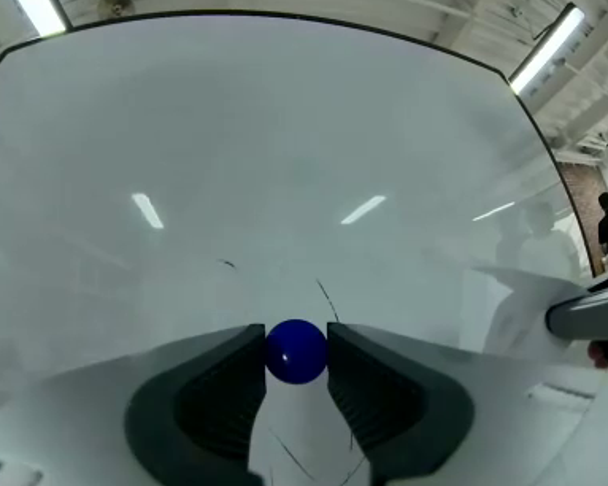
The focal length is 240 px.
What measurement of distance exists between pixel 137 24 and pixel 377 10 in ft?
5.498

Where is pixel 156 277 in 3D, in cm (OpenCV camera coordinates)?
(-11.8, 3.0, 17.5)

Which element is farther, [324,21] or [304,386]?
[324,21]

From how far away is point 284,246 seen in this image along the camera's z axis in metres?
0.203

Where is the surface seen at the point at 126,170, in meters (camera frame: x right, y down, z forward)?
(-0.171, -0.065, 0.189)

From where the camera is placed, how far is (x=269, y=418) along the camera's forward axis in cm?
16.7

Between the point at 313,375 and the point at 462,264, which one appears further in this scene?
the point at 462,264

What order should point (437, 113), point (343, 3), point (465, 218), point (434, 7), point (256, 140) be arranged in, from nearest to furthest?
point (256, 140) → point (465, 218) → point (437, 113) → point (434, 7) → point (343, 3)

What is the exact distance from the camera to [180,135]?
0.209 metres

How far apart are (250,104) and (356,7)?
65.83 inches

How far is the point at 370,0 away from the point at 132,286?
75.17 inches

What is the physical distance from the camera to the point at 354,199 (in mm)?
230

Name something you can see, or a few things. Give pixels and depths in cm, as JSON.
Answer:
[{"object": "magnet", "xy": [297, 351], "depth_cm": 9.9}]

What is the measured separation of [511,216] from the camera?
0.913 ft

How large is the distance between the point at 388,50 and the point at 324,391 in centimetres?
50.3

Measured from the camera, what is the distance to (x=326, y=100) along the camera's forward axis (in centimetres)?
26.1

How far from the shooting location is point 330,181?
23.0cm

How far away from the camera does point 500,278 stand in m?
0.244
